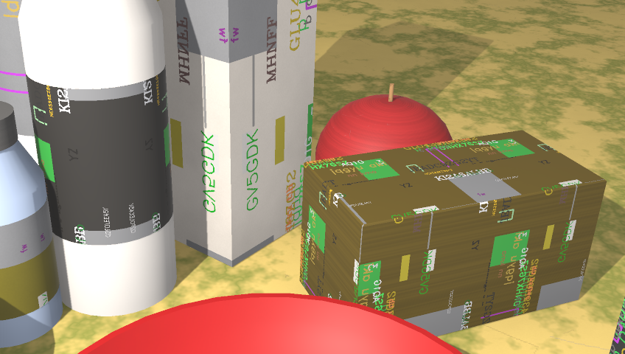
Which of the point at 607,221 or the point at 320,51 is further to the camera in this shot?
the point at 320,51

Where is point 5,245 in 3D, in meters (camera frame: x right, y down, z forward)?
(-0.129, 0.029, 0.309)

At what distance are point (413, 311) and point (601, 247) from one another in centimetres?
15.5

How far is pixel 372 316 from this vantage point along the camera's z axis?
11.88 inches

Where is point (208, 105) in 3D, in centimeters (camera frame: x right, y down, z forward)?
(-5.1, -3.5, 36.0)

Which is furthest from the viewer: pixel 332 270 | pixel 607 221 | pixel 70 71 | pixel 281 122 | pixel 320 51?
pixel 320 51

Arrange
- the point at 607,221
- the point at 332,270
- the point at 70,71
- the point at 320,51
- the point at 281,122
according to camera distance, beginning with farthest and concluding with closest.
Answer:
the point at 320,51, the point at 607,221, the point at 281,122, the point at 332,270, the point at 70,71

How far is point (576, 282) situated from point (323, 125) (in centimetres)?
25.8

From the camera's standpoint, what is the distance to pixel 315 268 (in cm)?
36.0

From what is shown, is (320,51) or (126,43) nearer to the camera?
(126,43)

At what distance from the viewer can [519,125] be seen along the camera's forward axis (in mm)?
593

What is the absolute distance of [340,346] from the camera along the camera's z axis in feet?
0.994

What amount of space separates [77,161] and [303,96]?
132mm

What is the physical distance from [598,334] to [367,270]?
0.128m

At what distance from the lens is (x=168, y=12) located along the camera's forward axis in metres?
0.356

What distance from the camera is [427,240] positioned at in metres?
0.318

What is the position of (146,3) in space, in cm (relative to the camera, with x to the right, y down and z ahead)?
(-6.9, -7.3, 30.7)

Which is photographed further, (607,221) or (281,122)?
(607,221)

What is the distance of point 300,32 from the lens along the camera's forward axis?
380 millimetres

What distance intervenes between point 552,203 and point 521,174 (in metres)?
0.020

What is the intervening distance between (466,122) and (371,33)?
26.4cm

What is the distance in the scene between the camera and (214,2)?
33.5 centimetres

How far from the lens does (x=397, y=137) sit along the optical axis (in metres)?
0.392
